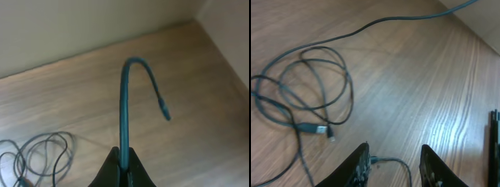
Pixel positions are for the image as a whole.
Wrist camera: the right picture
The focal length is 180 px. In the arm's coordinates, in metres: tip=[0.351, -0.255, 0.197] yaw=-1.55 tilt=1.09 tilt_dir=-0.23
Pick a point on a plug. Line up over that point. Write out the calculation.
Plug: at (316, 129)
Spot straight below the gripper: (332, 183)
Offset right in the image ≈ -0.040 m
Offset up in the image ≈ 0.074 m
Image right, in the arm's axes = (cos(yaw), sin(yaw)) = (cos(-1.55), sin(-1.55)) = (0.021, -1.000)
Image up, in the arm's axes = (-sin(yaw), cos(yaw)) = (1.000, 0.021)
Move = offset right × image right + offset up × image up = -0.040 × (0.021, -1.000) + 0.074 × (1.000, 0.021) = (0.073, 0.042) m
Goal = tip + move = (0.351, -0.255) + (0.073, 0.042) = (0.424, -0.213) m
Length of the move = √(0.073² + 0.042²) = 0.084 m
Lined up before the move (within 0.02 m)? 0.084 ≥ 0.02, so no
